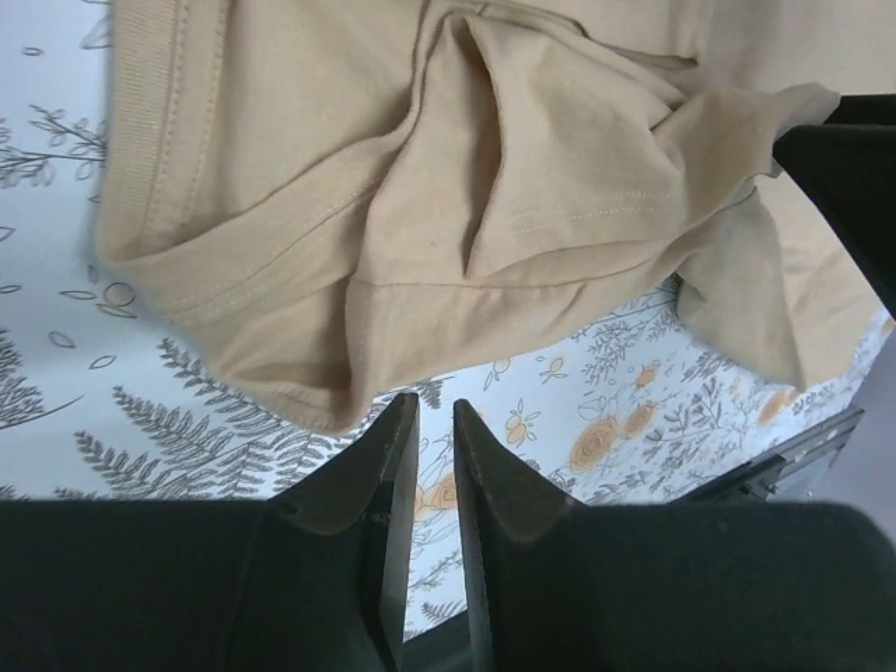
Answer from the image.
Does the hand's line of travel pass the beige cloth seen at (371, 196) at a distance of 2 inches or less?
yes

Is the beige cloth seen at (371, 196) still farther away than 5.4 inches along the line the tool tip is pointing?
no

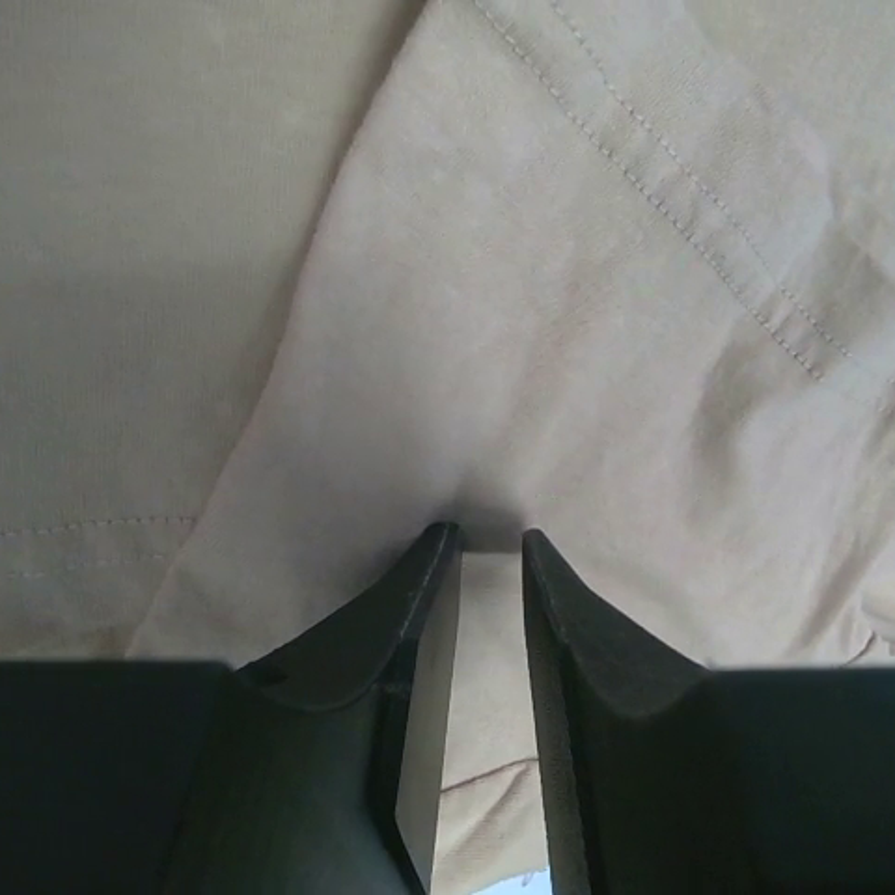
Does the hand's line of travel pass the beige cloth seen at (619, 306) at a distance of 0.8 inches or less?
no

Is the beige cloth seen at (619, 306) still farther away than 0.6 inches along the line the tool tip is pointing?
yes

